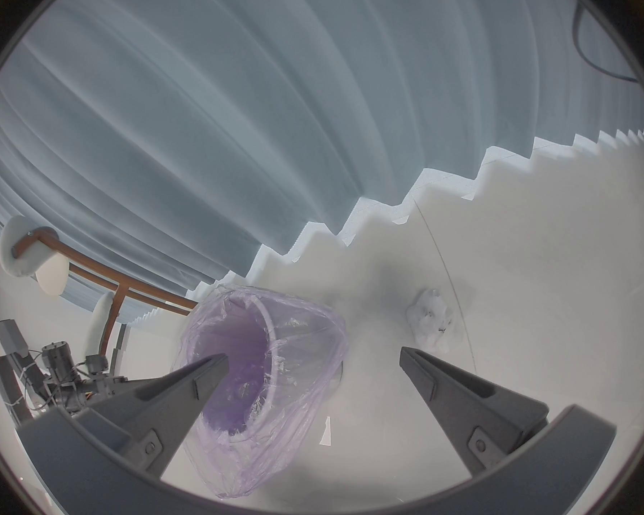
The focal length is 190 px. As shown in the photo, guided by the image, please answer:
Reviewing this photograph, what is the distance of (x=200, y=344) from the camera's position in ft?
0.90

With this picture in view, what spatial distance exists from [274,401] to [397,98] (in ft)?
1.64

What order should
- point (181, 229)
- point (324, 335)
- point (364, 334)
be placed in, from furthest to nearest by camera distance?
point (181, 229) → point (364, 334) → point (324, 335)

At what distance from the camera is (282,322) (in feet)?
0.69

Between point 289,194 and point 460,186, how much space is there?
17.95 inches

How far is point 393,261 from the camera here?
0.40 metres

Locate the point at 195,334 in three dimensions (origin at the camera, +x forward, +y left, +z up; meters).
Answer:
(0.279, 0.228, -0.138)

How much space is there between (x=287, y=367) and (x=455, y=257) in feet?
1.19

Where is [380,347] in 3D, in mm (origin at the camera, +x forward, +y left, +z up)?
(343, -120, -181)

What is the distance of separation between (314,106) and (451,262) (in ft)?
1.35

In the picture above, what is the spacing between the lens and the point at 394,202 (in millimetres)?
454

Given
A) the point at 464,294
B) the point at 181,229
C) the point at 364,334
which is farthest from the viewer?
the point at 181,229

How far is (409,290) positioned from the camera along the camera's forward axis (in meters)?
0.36

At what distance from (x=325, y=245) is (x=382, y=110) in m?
0.36

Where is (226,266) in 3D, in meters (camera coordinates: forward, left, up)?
(0.591, 0.327, -0.031)

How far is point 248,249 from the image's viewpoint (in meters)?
0.64

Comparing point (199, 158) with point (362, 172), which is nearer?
point (199, 158)

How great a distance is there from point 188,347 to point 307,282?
32.8 cm

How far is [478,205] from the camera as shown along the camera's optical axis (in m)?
0.34

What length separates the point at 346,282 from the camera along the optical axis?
0.45m

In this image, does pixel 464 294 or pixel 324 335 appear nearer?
pixel 324 335

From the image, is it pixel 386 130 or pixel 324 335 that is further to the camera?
pixel 386 130

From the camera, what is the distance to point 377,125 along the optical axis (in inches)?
11.32
